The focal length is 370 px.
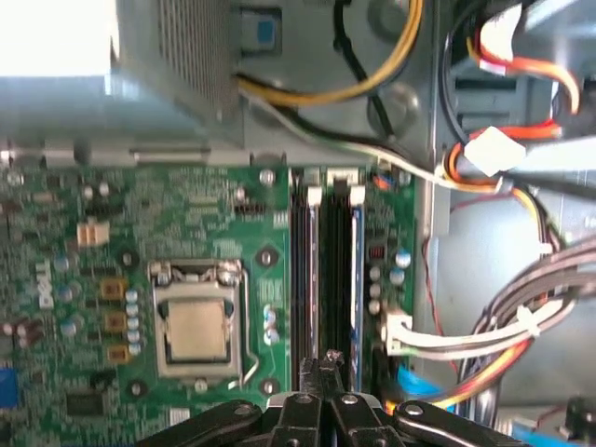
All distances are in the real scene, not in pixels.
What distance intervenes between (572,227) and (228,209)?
0.205 m

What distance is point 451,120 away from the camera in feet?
0.450

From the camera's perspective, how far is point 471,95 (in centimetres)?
19.9

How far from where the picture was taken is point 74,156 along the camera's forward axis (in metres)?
0.198

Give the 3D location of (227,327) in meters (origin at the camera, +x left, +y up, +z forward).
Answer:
(0.037, -0.054, 0.200)

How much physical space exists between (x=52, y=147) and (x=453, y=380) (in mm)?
263

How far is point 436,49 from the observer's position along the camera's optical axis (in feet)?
0.648

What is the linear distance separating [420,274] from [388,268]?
0.090ft

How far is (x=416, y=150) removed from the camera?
20.7 centimetres

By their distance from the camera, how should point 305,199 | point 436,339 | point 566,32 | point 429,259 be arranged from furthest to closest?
point 429,259 → point 305,199 → point 436,339 → point 566,32

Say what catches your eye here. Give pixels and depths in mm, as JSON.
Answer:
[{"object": "motherboard", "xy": [213, 270], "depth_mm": 199}]

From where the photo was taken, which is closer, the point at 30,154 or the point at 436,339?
the point at 436,339

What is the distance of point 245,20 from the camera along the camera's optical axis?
0.195 meters

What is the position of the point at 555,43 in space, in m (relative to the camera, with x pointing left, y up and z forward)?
(-0.105, 0.075, 0.147)

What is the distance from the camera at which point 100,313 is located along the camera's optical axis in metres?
0.203

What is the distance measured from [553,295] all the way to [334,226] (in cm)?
9.9

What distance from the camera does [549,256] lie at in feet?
0.501
